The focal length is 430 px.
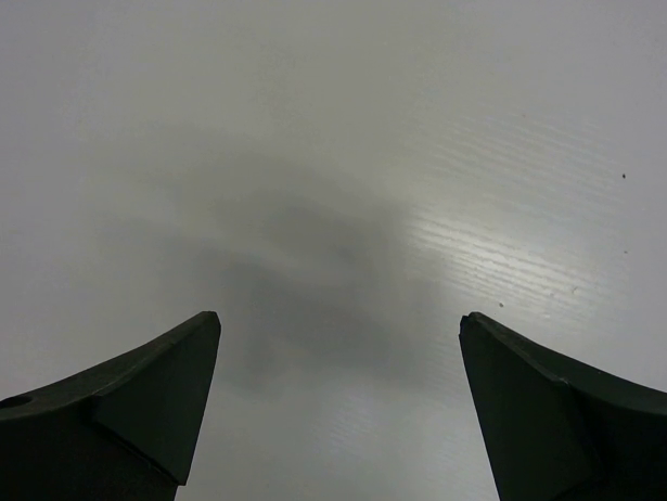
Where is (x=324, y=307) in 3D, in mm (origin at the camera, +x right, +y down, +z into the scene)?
(-5, 34, 253)

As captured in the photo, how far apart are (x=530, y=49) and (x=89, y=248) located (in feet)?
0.942

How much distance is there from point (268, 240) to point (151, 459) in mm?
168

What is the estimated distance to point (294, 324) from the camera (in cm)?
25.5

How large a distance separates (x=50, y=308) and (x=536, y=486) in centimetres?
29.0

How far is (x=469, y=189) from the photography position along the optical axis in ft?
0.792

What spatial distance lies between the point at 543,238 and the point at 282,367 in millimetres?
170

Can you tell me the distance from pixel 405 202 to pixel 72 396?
197 mm

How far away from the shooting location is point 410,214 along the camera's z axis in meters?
0.245

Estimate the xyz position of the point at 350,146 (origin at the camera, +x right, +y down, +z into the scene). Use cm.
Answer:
(1.0, -6.0, 24.8)

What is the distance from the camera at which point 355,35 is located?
0.807 feet

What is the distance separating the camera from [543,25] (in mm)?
233

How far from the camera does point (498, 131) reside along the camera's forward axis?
238mm

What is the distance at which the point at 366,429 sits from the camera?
0.252 meters

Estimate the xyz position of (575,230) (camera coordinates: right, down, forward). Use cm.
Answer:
(13.6, -1.1, 23.5)

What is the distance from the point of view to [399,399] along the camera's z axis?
0.819 feet

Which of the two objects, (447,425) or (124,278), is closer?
(447,425)

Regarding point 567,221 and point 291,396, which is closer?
point 567,221

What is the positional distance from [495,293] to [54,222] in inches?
10.75

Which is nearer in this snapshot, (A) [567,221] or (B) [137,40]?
(A) [567,221]

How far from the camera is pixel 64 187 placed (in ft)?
0.887
